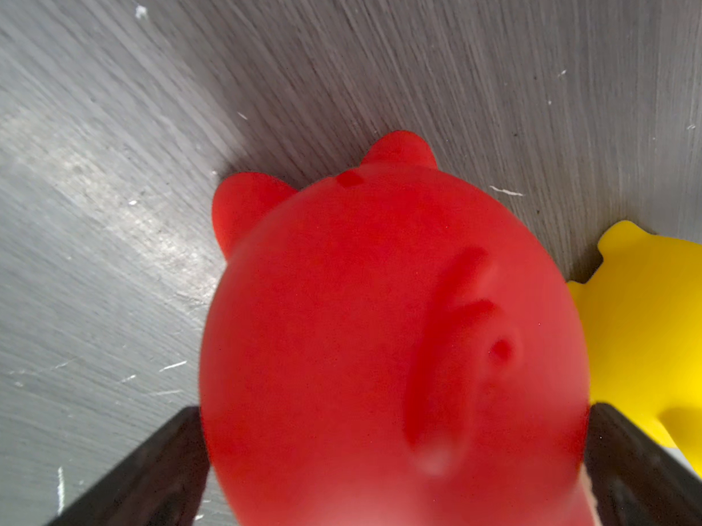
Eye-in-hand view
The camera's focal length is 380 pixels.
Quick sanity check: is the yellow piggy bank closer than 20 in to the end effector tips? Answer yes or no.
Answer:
yes
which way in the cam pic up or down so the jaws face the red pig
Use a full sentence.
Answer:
To face the red pig head-on, the arm should shift in its camera frame up.
